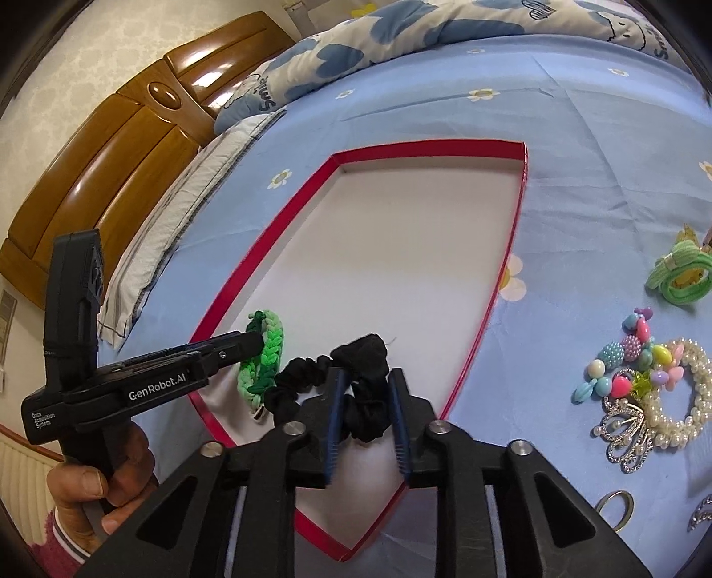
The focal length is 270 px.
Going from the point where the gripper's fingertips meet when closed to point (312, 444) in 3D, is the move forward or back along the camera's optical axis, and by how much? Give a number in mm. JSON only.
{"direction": "back", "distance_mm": 56}

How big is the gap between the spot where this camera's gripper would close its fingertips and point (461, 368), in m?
0.050

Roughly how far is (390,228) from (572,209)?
0.143 metres

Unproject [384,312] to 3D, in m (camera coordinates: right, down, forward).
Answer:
(0.014, 0.005, 0.172)

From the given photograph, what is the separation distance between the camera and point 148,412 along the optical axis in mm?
240

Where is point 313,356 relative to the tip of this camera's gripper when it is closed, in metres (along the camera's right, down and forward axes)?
(-0.033, -0.002, 0.049)

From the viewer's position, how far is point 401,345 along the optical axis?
0.155 metres

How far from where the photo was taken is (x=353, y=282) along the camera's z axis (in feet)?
0.648

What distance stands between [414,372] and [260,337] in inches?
4.25

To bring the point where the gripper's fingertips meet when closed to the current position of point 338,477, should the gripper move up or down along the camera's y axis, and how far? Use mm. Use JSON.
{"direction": "down", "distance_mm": 57}

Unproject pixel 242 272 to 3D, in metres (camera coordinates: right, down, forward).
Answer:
(-0.111, -0.031, 0.237)

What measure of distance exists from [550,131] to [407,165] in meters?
0.159

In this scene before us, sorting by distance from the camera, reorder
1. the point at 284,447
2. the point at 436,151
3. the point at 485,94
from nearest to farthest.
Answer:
1. the point at 284,447
2. the point at 436,151
3. the point at 485,94

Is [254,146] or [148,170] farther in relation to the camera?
[148,170]

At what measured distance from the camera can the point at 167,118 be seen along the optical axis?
2.141ft

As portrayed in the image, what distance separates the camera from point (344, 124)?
37.1 cm

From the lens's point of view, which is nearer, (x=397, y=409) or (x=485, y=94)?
(x=397, y=409)

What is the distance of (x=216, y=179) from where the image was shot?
0.538 m

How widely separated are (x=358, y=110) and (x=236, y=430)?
0.481m

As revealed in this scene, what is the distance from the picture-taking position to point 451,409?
0.396 feet

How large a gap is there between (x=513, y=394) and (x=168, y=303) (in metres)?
0.444

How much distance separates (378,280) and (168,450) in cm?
26.0

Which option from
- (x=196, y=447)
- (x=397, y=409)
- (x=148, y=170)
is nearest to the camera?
(x=397, y=409)

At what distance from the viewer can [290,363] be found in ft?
0.521

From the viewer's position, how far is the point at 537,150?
179 mm

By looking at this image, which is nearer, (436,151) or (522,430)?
(522,430)

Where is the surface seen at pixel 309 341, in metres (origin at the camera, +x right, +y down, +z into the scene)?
(-0.037, 0.025, 0.188)
